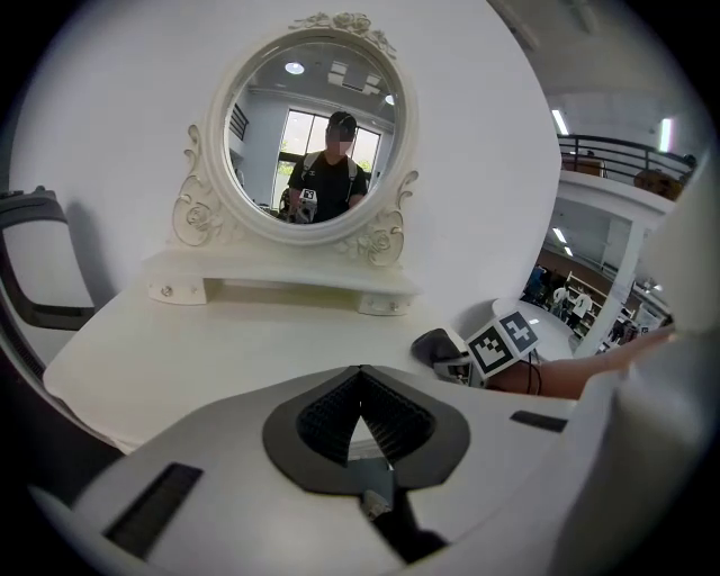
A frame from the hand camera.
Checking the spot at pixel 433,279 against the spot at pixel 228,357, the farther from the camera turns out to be the spot at pixel 433,279.
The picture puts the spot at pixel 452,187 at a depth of 19.6 inches.
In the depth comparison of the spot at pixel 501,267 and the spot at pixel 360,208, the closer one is the spot at pixel 360,208.
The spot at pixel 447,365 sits 11.2 inches from the camera.
